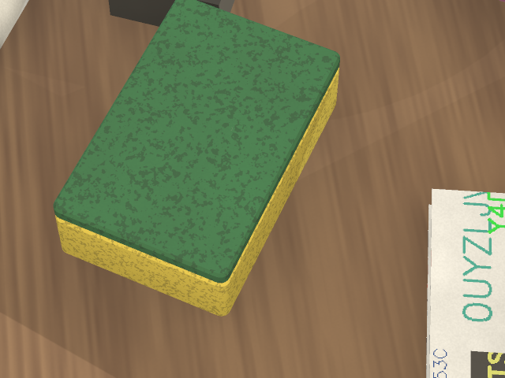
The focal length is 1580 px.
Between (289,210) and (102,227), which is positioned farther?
(289,210)

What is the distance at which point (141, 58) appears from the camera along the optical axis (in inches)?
22.82

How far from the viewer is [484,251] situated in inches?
22.13

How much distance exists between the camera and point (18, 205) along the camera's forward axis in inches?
23.04

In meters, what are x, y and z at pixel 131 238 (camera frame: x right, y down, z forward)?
(-0.042, 0.017, 0.541)

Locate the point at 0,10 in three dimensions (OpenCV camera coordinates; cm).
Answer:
(-9.7, -6.8, 60.5)

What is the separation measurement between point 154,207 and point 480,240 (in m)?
0.12

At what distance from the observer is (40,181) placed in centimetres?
59.1

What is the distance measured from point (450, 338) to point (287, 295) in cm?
6.1

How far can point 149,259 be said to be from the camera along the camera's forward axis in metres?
0.55

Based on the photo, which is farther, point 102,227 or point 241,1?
point 241,1

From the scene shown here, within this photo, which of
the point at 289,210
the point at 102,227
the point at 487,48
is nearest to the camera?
the point at 102,227

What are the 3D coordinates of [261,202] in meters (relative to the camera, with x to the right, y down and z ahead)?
(0.003, 0.005, 0.549)

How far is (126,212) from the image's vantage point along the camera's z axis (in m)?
0.55

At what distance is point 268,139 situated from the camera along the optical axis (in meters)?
0.56

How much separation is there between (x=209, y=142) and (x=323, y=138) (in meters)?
0.06

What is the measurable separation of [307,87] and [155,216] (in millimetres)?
76

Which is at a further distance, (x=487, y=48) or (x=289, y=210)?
(x=487, y=48)

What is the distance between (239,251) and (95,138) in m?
0.07

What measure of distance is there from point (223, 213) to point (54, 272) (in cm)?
7.0

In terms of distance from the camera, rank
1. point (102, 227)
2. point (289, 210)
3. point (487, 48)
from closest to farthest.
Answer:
point (102, 227), point (289, 210), point (487, 48)

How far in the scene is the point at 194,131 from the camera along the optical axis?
0.56m

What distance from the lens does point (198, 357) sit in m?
0.55
